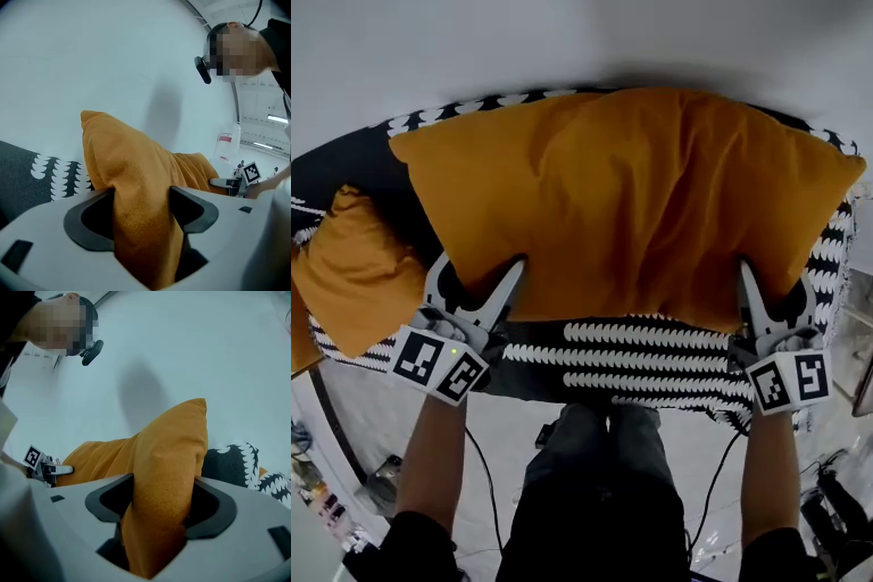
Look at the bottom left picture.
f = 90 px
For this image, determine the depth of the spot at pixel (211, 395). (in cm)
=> 20.1 cm.
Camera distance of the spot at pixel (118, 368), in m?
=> 0.358 m.
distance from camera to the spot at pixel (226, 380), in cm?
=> 16.4 cm.
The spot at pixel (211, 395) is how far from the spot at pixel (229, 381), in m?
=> 0.082 m.
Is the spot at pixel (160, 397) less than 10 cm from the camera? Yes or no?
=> No.
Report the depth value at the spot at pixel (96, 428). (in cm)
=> 52.3 cm.
